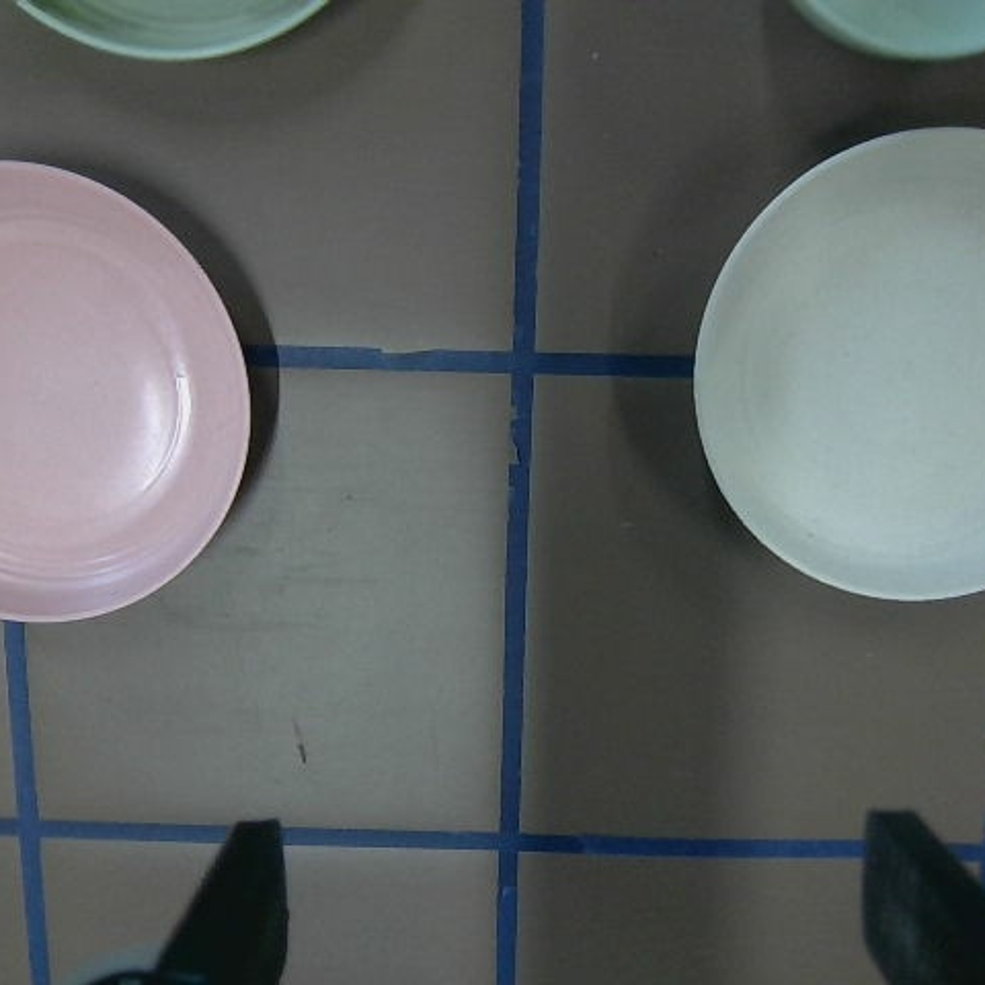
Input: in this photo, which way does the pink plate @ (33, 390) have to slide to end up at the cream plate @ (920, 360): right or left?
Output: right
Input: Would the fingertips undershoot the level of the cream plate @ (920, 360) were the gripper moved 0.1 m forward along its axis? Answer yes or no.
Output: yes
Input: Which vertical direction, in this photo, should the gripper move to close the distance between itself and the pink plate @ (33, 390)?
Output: up
